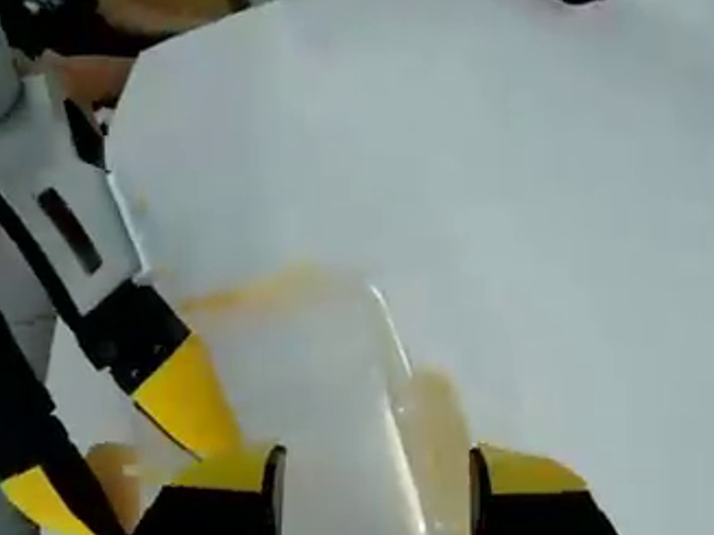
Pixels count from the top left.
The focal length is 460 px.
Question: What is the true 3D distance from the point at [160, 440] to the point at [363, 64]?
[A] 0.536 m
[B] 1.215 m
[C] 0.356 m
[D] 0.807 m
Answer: C

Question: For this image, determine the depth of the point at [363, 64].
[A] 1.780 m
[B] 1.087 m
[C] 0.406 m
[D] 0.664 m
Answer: C

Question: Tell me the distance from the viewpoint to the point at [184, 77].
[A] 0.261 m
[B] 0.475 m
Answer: B

